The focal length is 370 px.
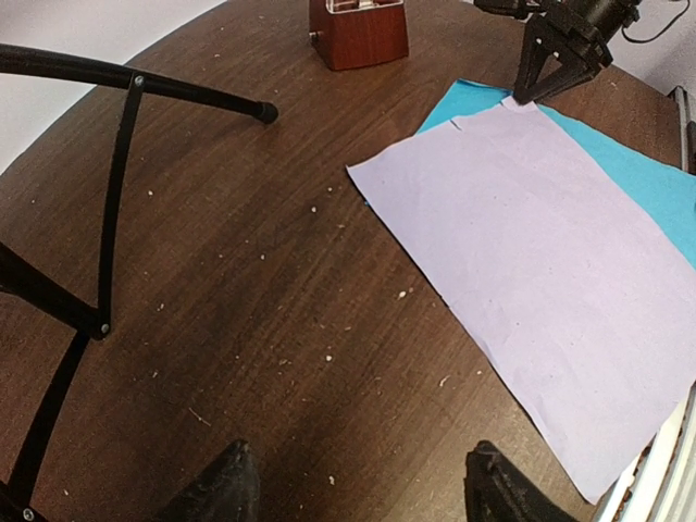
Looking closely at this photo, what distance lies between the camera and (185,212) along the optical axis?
0.27m

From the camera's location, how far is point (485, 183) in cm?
26.9

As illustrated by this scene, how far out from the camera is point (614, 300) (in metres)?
0.22

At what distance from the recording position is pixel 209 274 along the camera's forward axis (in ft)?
0.80

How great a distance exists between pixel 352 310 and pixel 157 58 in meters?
0.46

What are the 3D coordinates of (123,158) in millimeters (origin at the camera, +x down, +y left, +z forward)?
(-64, 131, 170)

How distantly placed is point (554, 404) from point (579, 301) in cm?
7.5

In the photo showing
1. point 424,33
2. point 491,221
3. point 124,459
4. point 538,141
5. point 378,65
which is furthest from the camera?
point 424,33

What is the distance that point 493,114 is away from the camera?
1.005 ft

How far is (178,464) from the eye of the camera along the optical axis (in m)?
0.18

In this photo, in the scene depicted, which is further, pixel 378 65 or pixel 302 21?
pixel 302 21

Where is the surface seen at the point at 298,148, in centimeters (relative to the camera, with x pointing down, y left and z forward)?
(-10.4, 5.0, 29.4)

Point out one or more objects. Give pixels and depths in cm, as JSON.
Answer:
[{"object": "lilac sheet", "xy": [544, 294], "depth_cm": 22.7}, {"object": "tripod legs", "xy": [114, 185], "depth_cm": 17.2}]

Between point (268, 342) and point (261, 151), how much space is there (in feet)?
0.55

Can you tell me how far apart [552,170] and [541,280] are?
110 millimetres

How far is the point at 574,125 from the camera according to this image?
0.998 feet

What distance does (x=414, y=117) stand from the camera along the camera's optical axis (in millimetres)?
307
